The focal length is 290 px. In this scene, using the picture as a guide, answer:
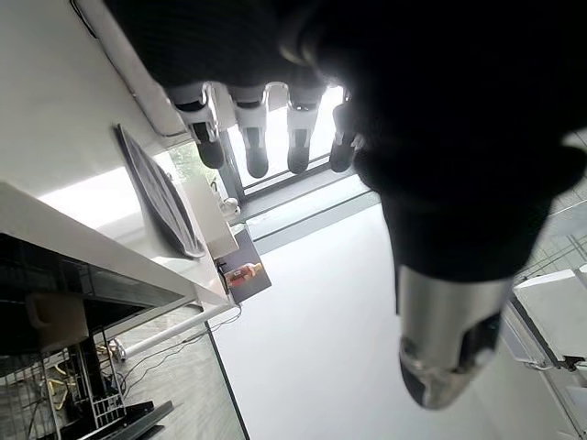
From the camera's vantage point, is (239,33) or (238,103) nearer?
(239,33)

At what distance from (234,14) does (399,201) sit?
53 mm

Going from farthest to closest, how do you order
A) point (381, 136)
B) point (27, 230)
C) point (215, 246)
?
1. point (215, 246)
2. point (27, 230)
3. point (381, 136)

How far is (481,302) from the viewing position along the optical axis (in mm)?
63

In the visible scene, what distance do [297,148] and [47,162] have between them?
6.55 inches

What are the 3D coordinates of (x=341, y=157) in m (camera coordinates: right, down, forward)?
(0.023, -0.042, 0.149)

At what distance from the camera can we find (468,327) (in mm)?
67

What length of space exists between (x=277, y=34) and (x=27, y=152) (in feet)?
0.61

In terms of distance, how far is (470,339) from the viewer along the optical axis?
0.223 ft

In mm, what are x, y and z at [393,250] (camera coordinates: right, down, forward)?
(23, 3, 66)

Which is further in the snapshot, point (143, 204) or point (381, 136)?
point (143, 204)

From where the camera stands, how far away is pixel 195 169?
39.73 inches

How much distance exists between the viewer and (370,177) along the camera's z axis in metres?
0.06

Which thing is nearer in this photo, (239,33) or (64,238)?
(239,33)

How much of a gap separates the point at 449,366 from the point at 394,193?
0.05 m

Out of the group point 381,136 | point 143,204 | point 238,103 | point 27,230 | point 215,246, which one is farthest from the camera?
point 215,246

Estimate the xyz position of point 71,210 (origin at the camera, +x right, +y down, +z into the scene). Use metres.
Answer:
(-0.155, -0.019, 0.199)

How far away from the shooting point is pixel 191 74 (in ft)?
0.27

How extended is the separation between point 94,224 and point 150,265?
0.398 ft

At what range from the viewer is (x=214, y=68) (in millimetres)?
78

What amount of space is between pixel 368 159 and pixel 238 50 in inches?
1.70

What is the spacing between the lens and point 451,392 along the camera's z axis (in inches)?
2.96

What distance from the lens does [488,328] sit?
6.7 cm
